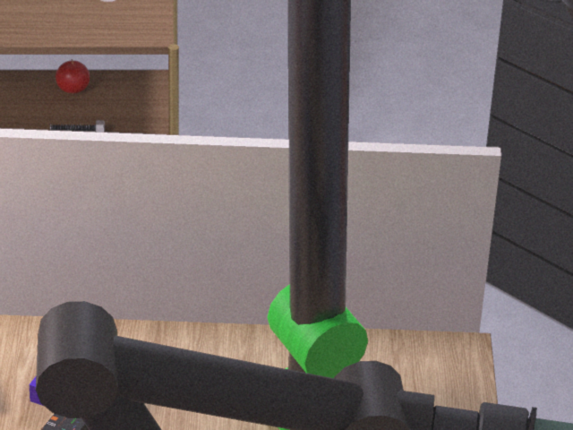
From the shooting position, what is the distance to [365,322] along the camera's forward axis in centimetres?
285.9

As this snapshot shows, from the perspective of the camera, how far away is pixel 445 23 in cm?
495.5

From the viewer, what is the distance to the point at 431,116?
461.2 cm

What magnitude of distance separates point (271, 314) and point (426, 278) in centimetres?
45.4

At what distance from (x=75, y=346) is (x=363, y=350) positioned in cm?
49.2

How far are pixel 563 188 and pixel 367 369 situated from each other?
5.497ft

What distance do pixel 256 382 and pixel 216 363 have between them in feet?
0.17

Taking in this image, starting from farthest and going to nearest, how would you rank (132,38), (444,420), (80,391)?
(132,38) → (444,420) → (80,391)

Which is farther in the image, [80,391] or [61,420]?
[61,420]

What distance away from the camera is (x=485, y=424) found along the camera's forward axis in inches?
86.25

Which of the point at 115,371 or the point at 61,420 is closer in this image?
the point at 115,371

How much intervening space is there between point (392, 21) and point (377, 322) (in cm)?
220.1

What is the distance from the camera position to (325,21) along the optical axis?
2.08 m

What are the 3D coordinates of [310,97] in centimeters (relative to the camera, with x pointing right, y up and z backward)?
(2.7, 13.2, -214.7)

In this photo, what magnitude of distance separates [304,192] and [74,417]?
1.282ft

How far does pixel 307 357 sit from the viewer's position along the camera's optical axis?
235.1 centimetres

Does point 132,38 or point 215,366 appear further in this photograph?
point 132,38

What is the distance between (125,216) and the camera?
9.014ft

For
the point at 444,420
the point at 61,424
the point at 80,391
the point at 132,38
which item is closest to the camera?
the point at 80,391

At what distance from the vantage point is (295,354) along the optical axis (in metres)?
2.37

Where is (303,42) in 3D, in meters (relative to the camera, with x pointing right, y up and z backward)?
(0.019, 0.189, -2.107)

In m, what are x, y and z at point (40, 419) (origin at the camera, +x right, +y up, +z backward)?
(-0.315, -0.262, -2.459)

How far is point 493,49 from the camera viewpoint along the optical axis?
486.2 cm
